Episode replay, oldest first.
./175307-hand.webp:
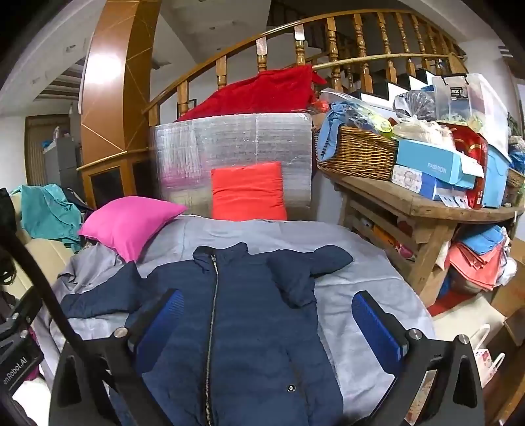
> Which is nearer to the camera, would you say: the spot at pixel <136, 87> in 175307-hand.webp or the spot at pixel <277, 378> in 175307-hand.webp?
The spot at pixel <277, 378> in 175307-hand.webp.
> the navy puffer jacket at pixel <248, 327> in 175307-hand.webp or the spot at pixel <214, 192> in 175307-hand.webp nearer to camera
The navy puffer jacket at pixel <248, 327> in 175307-hand.webp.
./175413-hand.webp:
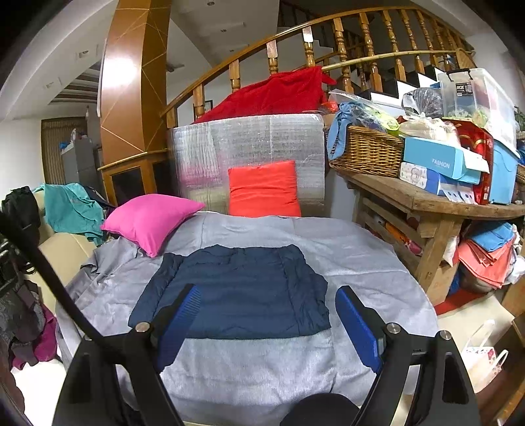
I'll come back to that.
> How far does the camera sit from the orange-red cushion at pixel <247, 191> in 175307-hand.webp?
107.2cm.
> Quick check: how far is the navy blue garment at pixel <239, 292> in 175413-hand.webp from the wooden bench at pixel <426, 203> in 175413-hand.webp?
58.4cm.
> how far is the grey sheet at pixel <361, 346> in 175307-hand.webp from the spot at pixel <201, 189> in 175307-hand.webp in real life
115.8cm.
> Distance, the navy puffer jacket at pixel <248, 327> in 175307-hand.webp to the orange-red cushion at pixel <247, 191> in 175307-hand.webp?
79.3cm.
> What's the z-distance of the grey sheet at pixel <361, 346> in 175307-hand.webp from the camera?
34.4cm.
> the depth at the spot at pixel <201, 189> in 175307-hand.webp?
119.5cm.
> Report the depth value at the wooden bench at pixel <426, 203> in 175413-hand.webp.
45.4cm.
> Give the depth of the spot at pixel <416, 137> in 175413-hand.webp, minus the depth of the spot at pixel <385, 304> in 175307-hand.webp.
12.4cm.
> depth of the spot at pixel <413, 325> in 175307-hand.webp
37.3cm.
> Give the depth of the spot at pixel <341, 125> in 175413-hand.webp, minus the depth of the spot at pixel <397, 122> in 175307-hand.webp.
-30.2cm.
